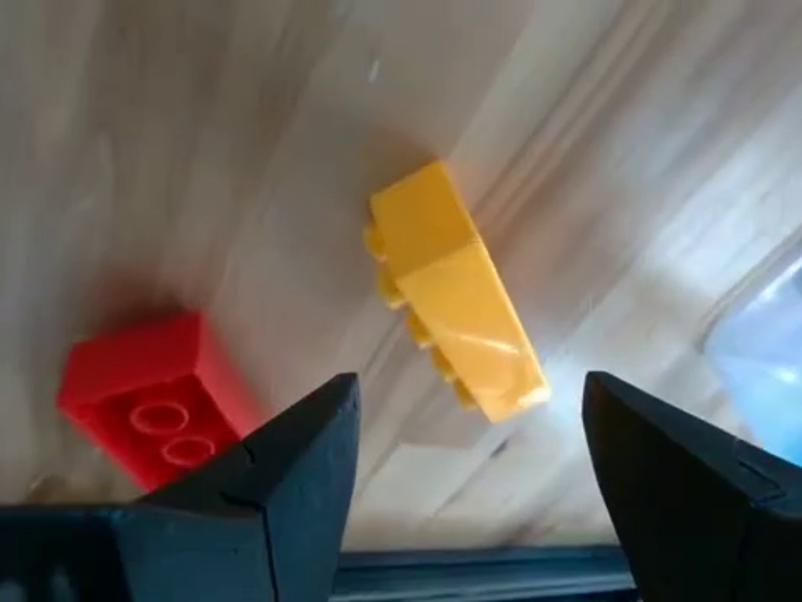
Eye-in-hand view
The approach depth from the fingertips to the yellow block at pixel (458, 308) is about 1.7 centimetres.
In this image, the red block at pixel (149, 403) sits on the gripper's left.
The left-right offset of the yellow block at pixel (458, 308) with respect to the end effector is 0.3 centimetres left.
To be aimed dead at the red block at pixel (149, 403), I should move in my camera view down.
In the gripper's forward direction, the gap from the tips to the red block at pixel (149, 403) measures 1.4 centimetres.
